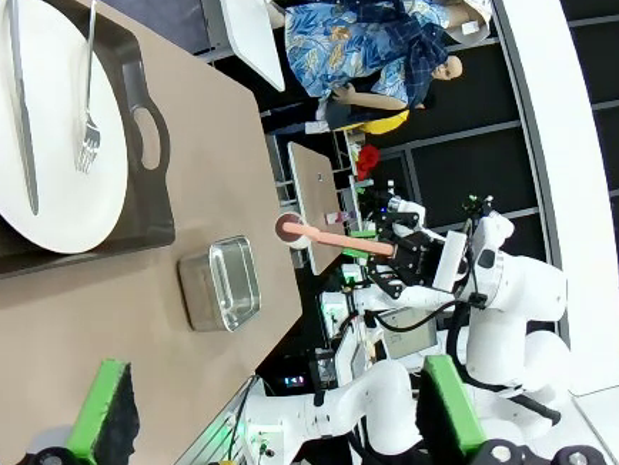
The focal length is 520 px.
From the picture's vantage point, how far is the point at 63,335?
1.405ft

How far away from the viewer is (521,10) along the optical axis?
413.4cm

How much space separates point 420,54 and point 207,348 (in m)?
1.52

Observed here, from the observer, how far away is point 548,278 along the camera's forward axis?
72.4 cm

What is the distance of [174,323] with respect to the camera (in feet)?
2.12

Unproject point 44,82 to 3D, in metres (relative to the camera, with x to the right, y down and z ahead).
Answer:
(-0.253, -0.146, 0.439)

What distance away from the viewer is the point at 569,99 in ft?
13.75

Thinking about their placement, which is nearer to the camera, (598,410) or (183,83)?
(183,83)

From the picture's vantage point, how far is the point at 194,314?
2.225 feet

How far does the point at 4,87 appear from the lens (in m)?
0.38

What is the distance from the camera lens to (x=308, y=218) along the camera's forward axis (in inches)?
90.80

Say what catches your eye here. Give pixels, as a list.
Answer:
- pan [220,283]
- roller [308,231]

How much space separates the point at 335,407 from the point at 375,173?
3.90 meters

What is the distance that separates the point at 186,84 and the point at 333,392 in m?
0.76

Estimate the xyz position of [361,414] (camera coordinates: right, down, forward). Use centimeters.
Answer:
(12.5, 42.2, 115.6)

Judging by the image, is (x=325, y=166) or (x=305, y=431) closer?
(x=305, y=431)

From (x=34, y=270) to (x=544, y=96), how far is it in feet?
15.29

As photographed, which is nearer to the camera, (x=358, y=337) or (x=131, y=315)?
(x=131, y=315)
